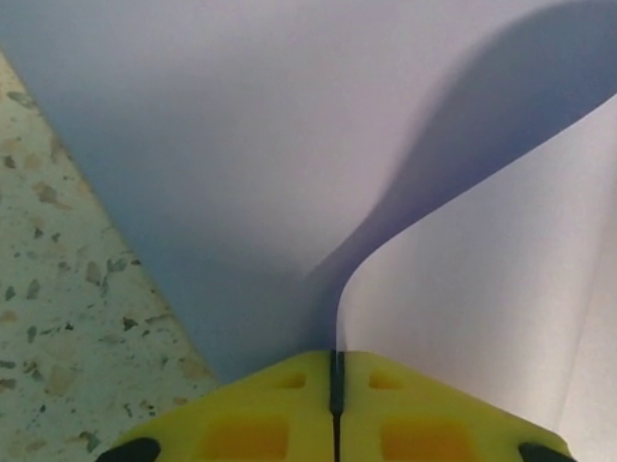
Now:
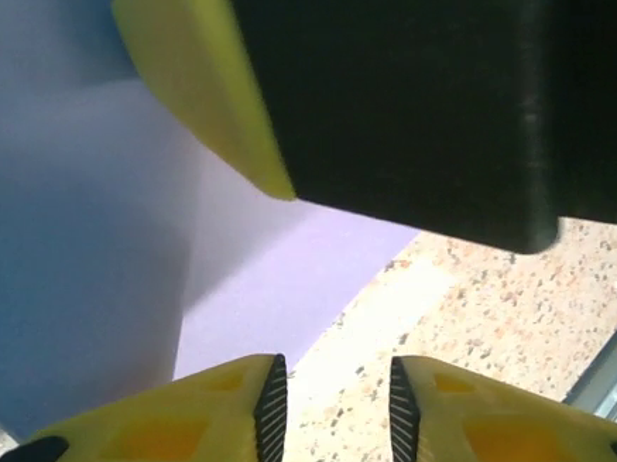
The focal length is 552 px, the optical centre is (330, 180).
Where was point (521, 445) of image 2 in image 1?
on the gripper
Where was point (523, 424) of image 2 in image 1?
on the gripper
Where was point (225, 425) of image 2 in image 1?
on the gripper
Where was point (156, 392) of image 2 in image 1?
on the gripper
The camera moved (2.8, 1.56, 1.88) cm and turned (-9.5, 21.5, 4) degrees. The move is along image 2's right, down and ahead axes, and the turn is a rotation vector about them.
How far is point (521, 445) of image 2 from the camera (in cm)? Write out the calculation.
Match in image 1: it moves with the camera, so can't triangulate
Estimated depth ≈ 6.8 cm
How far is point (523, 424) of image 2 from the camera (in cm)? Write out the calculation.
Match in image 1: it moves with the camera, so can't triangulate
Estimated depth ≈ 6.8 cm
